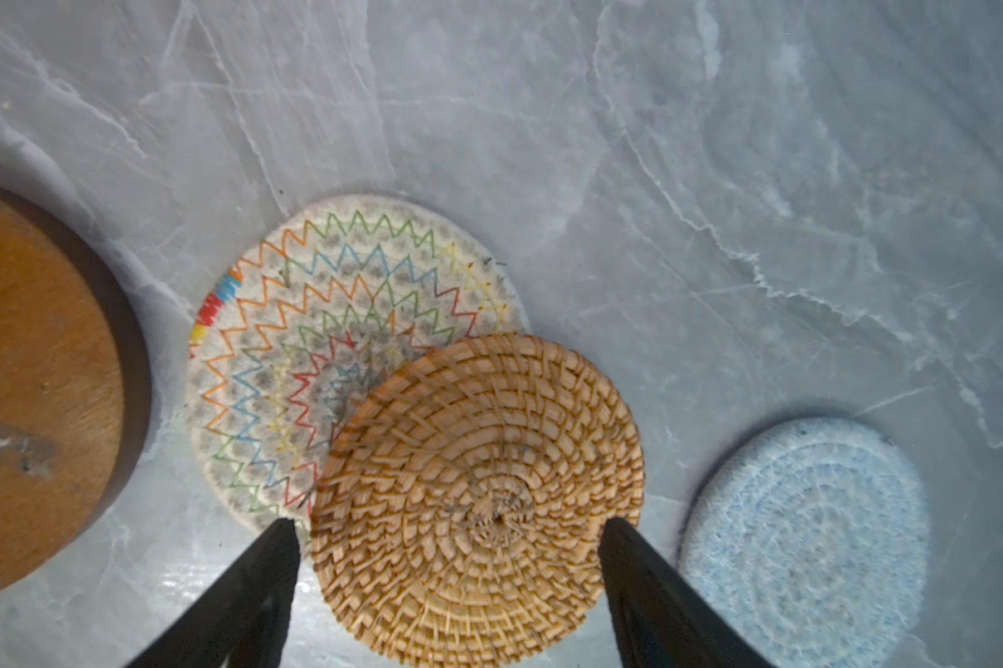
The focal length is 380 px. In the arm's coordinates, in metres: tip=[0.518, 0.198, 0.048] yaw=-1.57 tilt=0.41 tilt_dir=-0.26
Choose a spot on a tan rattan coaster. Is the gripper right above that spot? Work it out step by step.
Tan rattan coaster: at (477, 497)
Spot straight below the gripper: (445, 501)
Error right in the picture ≈ 0.010 m
Error up in the picture ≈ 0.000 m
Picture right, in the arm's axes = (cos(yaw), sin(yaw)) = (cos(-1.57), sin(-1.57)) = (0.001, -1.000)
Picture up, in the arm's axes = (-sin(yaw), cos(yaw)) = (1.000, 0.001)
Move = error right * picture right + error up * picture up = 0.010 * (0.001, -1.000) + 0.000 * (1.000, 0.001) = (0.000, -0.010) m
Target = tip + move = (0.518, 0.198) + (0.000, -0.010) = (0.518, 0.188) m
Distance to move = sqrt(0.000^2 + (-0.010)^2) = 0.010 m
Lined up (within 0.02 m)? 0.010 < 0.02, so yes
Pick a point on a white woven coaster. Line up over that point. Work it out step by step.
White woven coaster: at (310, 347)
Spot straight below the gripper: (445, 501)
Error right in the picture ≈ -0.038 m
Error up in the picture ≈ 0.043 m
Picture right, in the arm's axes = (cos(yaw), sin(yaw)) = (cos(-1.57), sin(-1.57)) = (0.001, -1.000)
Picture up, in the arm's axes = (-sin(yaw), cos(yaw)) = (1.000, 0.001)
Move = error right * picture right + error up * picture up = -0.038 * (0.001, -1.000) + 0.043 * (1.000, 0.001) = (0.043, 0.038) m
Target = tip + move = (0.518, 0.198) + (0.043, 0.038) = (0.561, 0.236) m
Distance to move = sqrt(0.043^2 + 0.038^2) = 0.057 m
Lined up before moving (within 0.02 m)? 0.057 >= 0.02, so no
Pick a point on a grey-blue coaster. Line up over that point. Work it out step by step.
Grey-blue coaster: at (801, 538)
Spot straight below the gripper: (445, 501)
Error right in the picture ≈ 0.133 m
Error up in the picture ≈ -0.027 m
Picture right, in the arm's axes = (cos(yaw), sin(yaw)) = (cos(-1.57), sin(-1.57)) = (0.001, -1.000)
Picture up, in the arm's axes = (-sin(yaw), cos(yaw)) = (1.000, 0.001)
Move = error right * picture right + error up * picture up = 0.133 * (0.001, -1.000) + (-0.027) * (1.000, 0.001) = (-0.027, -0.133) m
Target = tip + move = (0.518, 0.198) + (-0.027, -0.133) = (0.491, 0.065) m
Distance to move = sqrt((-0.027)^2 + (-0.133)^2) = 0.136 m
Lined up before moving (within 0.02 m)? 0.136 >= 0.02, so no
